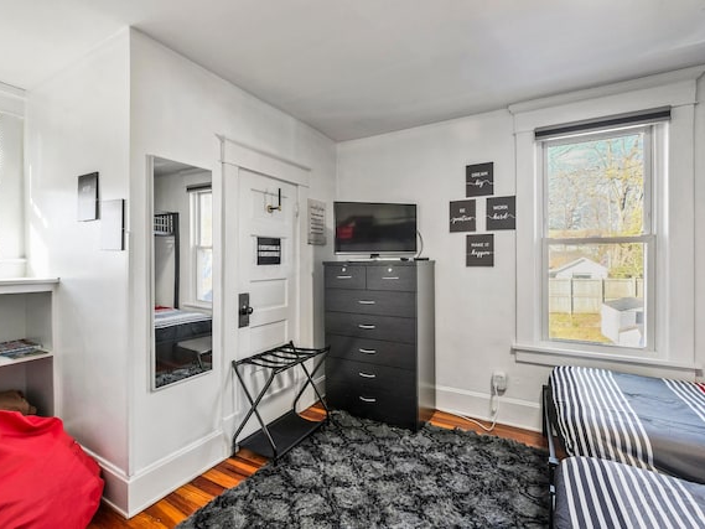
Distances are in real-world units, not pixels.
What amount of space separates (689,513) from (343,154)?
10.9 ft

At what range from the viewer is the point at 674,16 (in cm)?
186

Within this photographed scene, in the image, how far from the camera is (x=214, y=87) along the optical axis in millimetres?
2347

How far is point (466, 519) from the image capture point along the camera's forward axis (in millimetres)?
1853

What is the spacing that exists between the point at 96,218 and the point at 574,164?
327 centimetres

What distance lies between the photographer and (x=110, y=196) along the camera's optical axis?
1.94 metres

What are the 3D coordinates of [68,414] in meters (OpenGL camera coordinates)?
(-1.76, -0.93, -2.21)

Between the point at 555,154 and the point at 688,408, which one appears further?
the point at 555,154

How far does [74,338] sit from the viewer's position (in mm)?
2152

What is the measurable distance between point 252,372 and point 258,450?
52 centimetres

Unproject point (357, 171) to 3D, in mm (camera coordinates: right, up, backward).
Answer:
(44, 912, -3601)

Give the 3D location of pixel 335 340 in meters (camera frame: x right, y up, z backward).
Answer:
(-0.15, -0.64, -3.12)

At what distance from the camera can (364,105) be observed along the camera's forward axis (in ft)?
9.42

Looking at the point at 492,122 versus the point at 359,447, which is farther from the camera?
the point at 492,122

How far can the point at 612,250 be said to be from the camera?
2.72 m

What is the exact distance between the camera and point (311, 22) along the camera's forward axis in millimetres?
1864

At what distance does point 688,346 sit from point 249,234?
9.88ft

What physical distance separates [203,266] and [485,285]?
2.18 metres

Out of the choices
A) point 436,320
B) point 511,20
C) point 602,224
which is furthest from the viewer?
point 436,320

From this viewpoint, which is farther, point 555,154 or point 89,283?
point 555,154

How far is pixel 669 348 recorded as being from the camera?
8.17 ft

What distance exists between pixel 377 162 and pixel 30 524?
10.9ft

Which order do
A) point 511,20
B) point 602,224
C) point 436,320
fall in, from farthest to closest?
point 436,320, point 602,224, point 511,20
